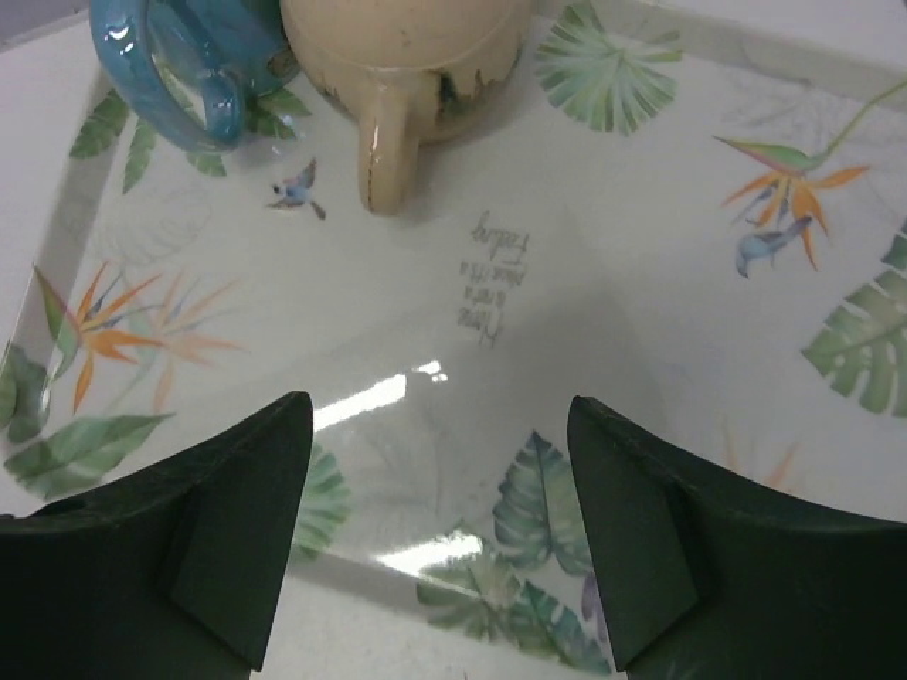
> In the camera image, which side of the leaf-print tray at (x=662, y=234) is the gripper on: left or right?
Left
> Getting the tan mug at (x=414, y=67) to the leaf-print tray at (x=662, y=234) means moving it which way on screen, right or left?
Right
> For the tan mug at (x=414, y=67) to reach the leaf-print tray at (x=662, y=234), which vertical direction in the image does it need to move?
Down
